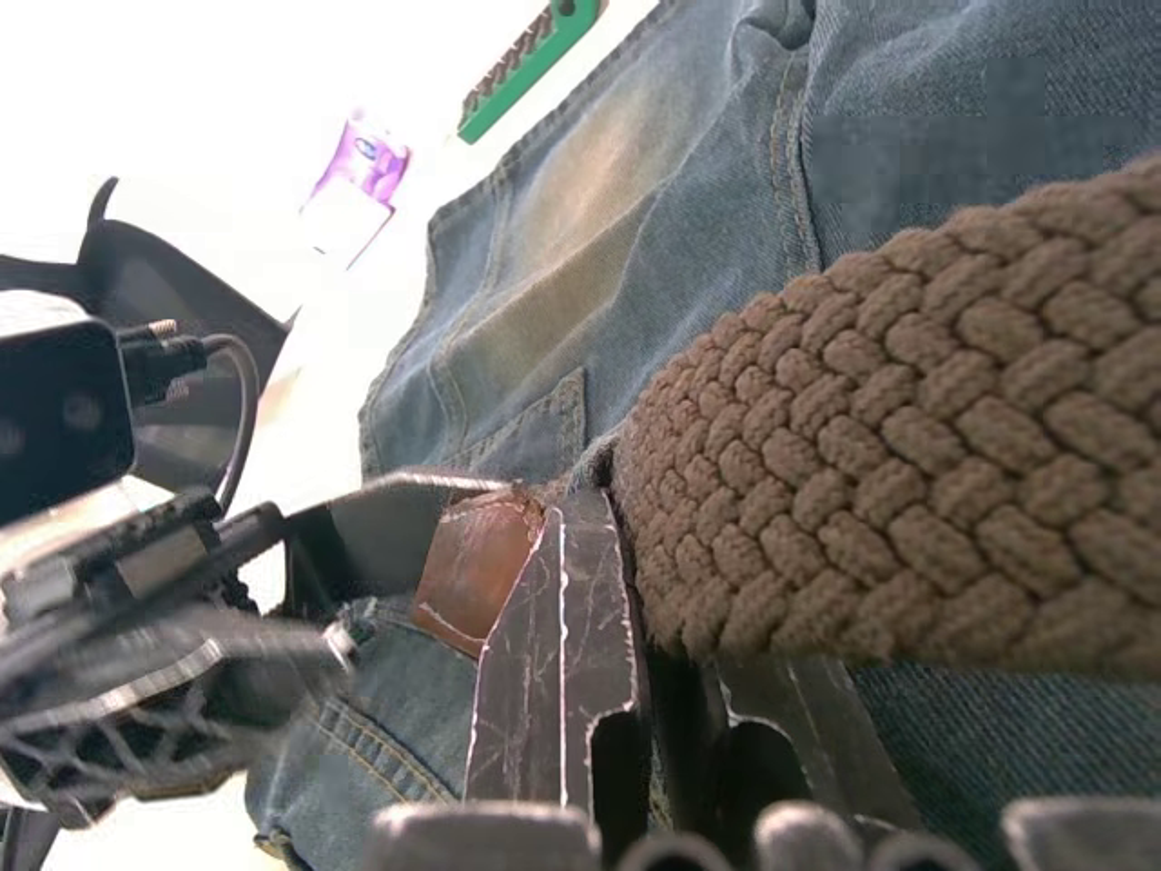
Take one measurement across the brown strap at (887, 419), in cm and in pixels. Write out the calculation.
True size ~ 3.5 cm
Endpoints: (887, 244), (887, 659)
Size in pixels = 659 - 244 = 415 px
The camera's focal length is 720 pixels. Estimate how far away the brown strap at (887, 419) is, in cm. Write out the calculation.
Distance from the camera = focal length * true size / size in pixels = 720 * 3.5 / 415 = 6.1 cm
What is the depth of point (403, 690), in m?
0.229
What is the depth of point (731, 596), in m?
0.061
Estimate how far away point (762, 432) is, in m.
0.063
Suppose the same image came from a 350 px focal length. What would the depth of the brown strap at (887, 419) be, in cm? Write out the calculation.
Distance from the camera = focal length * true size / size in pixels = 350 * 3.5 / 415 = 3.0 cm
